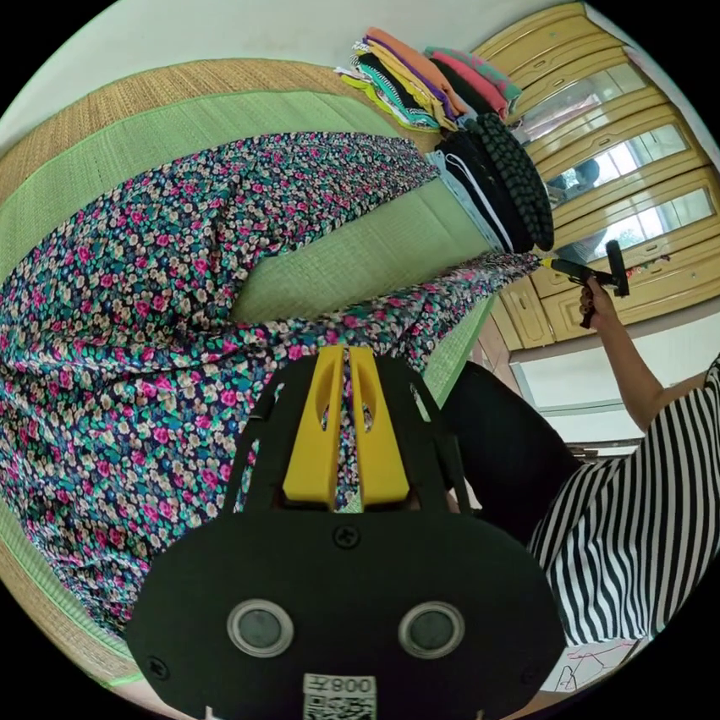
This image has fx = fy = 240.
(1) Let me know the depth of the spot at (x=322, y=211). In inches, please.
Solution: 11.9
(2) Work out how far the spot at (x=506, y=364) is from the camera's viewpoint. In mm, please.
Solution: 1636
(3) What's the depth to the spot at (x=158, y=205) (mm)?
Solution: 186
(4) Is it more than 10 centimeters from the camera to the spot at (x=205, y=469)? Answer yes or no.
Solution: yes
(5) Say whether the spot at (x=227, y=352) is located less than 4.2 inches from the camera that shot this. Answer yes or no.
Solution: no
